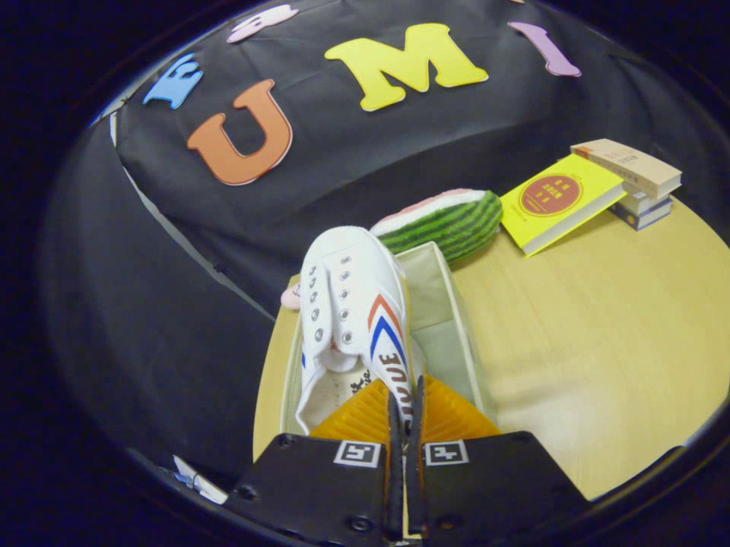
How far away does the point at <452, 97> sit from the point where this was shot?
Depth: 38.8 centimetres.
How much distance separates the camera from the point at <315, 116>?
I'd say 44.8 centimetres.
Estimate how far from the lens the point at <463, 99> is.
Estimated at 38.6 centimetres.
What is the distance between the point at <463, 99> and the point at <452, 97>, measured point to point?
Estimated: 2.6 centimetres.
